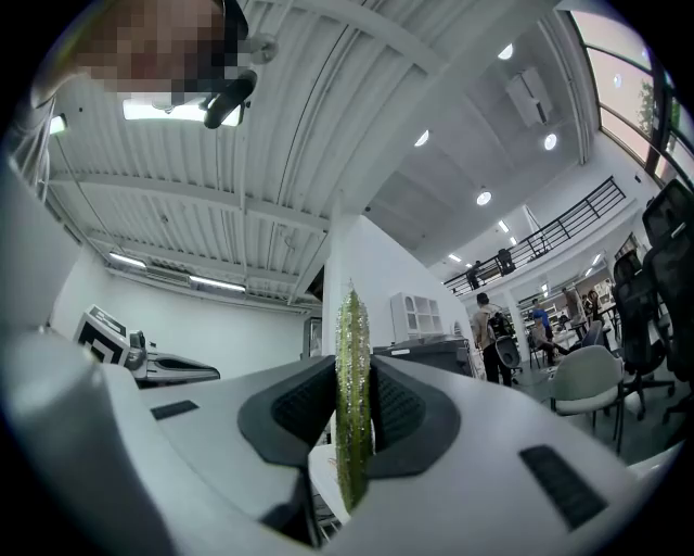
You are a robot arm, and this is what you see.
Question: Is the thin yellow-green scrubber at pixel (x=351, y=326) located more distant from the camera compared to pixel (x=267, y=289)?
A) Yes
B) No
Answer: B

